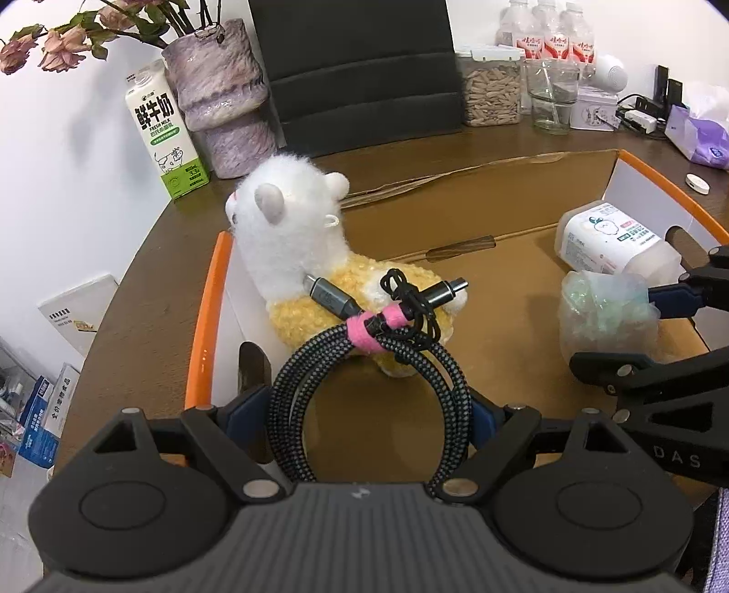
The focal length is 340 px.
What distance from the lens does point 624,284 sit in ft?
0.45

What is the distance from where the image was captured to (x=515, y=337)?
0.650 ft

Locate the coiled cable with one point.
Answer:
[364, 392]

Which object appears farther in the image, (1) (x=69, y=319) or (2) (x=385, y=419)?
(1) (x=69, y=319)

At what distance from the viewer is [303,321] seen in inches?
6.82

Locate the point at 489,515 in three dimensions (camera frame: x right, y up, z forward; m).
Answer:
(0.024, -0.039, 0.052)

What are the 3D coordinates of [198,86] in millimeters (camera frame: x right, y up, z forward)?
(-219, 294, 351)

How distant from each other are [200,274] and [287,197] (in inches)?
8.82

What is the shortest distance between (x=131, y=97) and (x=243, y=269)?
421 millimetres

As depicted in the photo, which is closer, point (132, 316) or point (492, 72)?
point (132, 316)

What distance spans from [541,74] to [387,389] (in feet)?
1.68

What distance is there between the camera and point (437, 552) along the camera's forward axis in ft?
0.14

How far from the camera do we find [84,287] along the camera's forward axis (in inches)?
27.92

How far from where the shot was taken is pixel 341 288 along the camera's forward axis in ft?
0.55

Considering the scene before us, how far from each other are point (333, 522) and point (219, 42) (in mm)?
493

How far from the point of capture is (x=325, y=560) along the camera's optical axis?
0.04m

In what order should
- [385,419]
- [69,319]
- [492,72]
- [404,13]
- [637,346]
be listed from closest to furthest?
[637,346], [385,419], [404,13], [492,72], [69,319]

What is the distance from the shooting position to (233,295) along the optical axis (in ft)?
0.60
